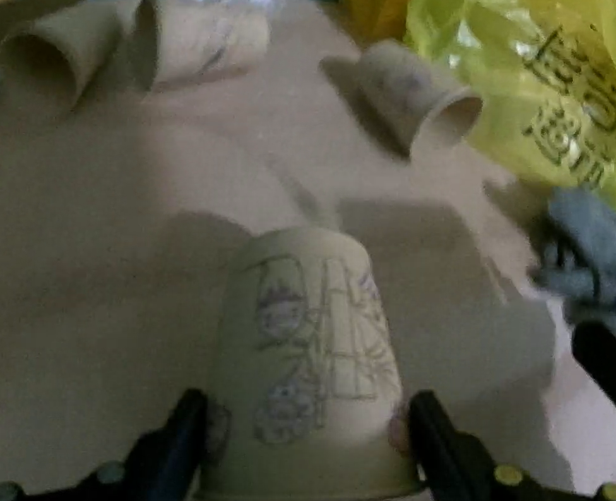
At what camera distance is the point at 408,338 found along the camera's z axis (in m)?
0.199

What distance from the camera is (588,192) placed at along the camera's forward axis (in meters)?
0.248

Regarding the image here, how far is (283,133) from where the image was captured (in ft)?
0.825

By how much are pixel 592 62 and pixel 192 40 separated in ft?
1.079

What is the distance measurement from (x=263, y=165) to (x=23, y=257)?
0.149 meters

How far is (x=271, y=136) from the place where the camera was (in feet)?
0.811

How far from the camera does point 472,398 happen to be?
192 millimetres

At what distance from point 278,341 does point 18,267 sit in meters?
0.155

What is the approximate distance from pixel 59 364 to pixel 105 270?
0.169ft

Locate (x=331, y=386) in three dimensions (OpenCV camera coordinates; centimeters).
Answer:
(0.5, 3.2, 8.7)

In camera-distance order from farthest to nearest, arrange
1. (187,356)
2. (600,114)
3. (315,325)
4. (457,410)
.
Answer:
1. (600,114)
2. (457,410)
3. (187,356)
4. (315,325)

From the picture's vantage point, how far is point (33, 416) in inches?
5.00

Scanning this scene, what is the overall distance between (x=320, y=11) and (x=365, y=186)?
0.268m

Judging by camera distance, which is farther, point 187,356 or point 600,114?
point 600,114

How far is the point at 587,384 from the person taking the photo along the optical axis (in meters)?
0.223

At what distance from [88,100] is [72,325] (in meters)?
0.164

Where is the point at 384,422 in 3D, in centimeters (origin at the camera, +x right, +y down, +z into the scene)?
(1.9, 4.1, 8.4)

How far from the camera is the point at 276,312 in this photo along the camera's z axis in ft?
0.338

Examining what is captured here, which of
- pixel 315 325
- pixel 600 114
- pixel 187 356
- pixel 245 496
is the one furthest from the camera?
pixel 600 114

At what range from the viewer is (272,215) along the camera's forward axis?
0.706 feet

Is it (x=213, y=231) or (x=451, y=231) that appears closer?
(x=213, y=231)

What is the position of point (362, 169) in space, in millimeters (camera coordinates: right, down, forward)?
(36, -55, 254)
